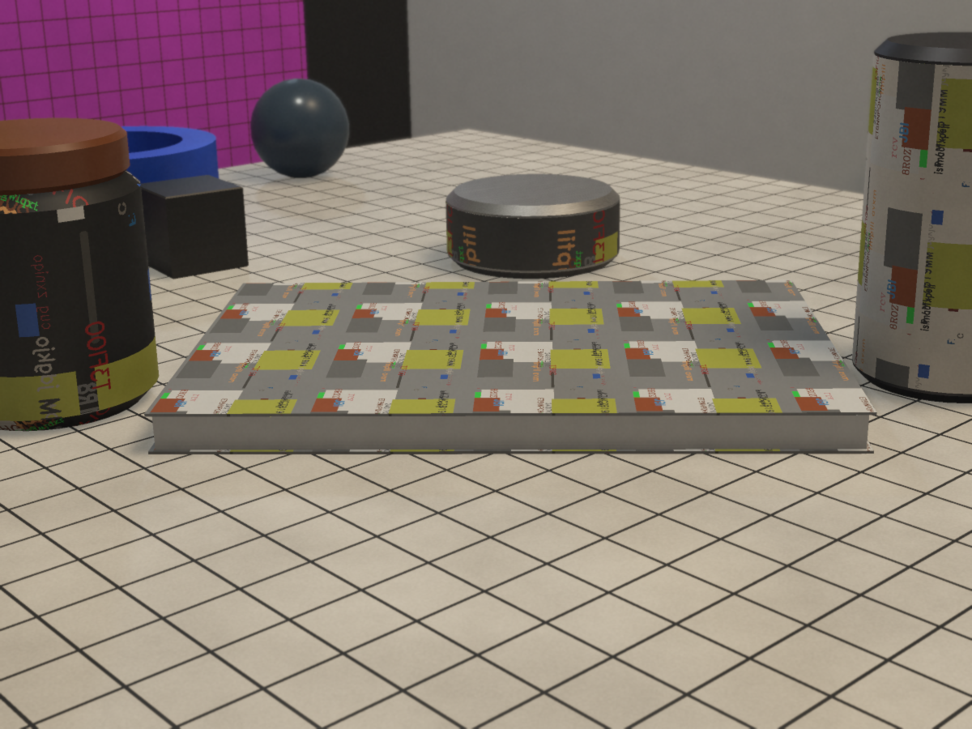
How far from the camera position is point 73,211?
18.10 inches

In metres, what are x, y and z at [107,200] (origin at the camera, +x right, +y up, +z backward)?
(-0.126, 0.055, -0.469)

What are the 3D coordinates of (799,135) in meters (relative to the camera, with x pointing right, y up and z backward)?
(0.778, 0.569, -3.491)

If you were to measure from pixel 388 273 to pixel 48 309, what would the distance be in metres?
0.23

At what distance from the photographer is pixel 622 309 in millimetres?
560

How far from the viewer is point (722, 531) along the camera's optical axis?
0.40m

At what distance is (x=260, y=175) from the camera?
3.000ft

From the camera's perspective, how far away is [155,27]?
1133 mm

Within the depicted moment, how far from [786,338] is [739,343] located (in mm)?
19

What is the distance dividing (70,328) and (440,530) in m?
0.15

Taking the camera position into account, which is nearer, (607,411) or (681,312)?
(607,411)

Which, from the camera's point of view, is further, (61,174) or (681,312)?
(681,312)

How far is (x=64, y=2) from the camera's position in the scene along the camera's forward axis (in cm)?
107.7

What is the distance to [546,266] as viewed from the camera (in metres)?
0.65

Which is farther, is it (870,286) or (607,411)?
(870,286)

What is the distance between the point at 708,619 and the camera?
351 millimetres

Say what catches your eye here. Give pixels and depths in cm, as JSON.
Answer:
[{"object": "cube", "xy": [194, 226], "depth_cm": 66.8}, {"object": "book", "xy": [513, 372], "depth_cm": 48.9}]

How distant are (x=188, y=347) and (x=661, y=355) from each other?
194 millimetres
